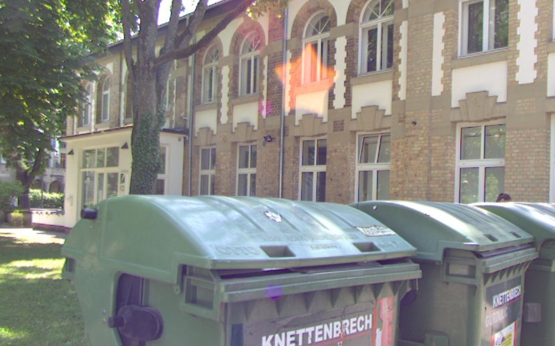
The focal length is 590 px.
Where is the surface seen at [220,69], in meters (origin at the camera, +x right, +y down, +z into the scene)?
(-1.90, -3.29, 19.57)

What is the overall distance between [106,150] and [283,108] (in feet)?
34.4

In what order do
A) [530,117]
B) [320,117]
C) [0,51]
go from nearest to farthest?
[530,117] → [0,51] → [320,117]

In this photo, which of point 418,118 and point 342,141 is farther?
point 342,141

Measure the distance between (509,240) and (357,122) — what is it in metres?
12.2

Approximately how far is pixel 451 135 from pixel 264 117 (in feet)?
20.7

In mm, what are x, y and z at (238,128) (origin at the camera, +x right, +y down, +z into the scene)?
(-1236, -1351, 18581)

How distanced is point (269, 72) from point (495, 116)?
23.6 feet

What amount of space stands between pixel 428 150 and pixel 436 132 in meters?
0.43

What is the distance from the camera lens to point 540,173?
11702 mm

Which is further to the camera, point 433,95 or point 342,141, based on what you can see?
point 342,141

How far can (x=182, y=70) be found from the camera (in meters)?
21.1

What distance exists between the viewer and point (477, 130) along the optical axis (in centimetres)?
1350

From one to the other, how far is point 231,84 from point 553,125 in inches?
404

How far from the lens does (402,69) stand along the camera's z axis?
14219 mm

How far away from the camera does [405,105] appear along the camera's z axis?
14.1 m

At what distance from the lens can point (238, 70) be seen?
19.3 meters

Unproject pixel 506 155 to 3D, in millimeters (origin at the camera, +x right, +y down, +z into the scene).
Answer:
(4806, -349, 12457)

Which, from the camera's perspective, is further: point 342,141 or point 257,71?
point 257,71

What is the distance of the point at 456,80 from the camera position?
43.3 feet

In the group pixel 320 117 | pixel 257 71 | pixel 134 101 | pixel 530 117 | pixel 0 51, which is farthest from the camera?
pixel 257 71

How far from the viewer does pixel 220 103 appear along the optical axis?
63.9ft

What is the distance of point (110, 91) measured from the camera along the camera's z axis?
82.9 feet
